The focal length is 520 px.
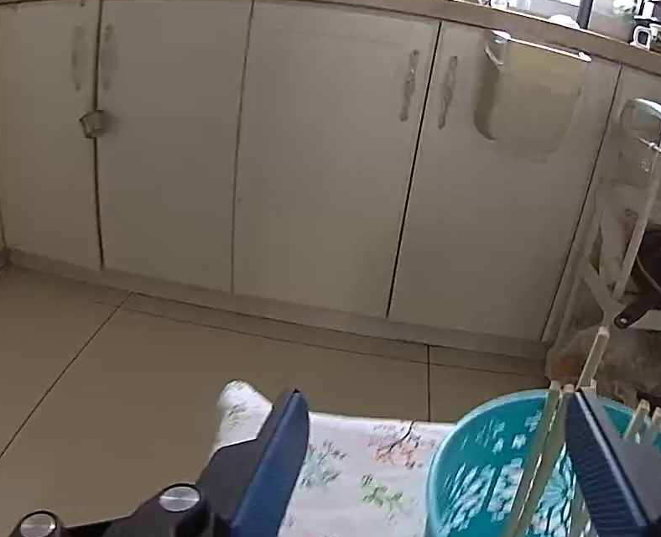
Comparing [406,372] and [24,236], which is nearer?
[406,372]

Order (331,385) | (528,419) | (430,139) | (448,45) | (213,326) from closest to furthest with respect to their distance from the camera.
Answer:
(528,419) → (448,45) → (430,139) → (331,385) → (213,326)

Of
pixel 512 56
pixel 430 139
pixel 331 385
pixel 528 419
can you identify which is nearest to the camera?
pixel 528 419

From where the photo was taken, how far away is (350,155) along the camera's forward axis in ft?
3.407

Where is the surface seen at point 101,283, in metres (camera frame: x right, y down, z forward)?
(-0.623, 0.039, 1.301)

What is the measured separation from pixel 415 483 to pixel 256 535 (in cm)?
30.6

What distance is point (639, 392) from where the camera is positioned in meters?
0.923

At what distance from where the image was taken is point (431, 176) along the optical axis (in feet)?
3.367

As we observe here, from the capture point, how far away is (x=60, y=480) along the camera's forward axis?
2.553ft

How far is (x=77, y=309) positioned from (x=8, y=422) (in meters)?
0.409

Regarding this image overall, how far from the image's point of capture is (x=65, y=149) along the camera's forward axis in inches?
44.43

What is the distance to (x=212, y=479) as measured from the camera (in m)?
0.087

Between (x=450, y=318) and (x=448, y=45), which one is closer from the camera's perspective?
(x=448, y=45)

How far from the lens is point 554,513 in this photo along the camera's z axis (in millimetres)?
225

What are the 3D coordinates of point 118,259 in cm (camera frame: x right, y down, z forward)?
(-54.8, -2.2, 125.0)

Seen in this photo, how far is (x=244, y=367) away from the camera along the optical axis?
112.0 cm

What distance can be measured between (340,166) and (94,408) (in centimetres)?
70.8

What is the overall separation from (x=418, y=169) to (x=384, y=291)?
0.299m

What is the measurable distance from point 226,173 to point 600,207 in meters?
0.794

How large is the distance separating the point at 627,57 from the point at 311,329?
37.14 inches

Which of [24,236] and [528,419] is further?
[24,236]

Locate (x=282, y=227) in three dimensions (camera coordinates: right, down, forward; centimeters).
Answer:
(-10.8, -8.9, 114.1)

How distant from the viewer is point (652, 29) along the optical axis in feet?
3.135
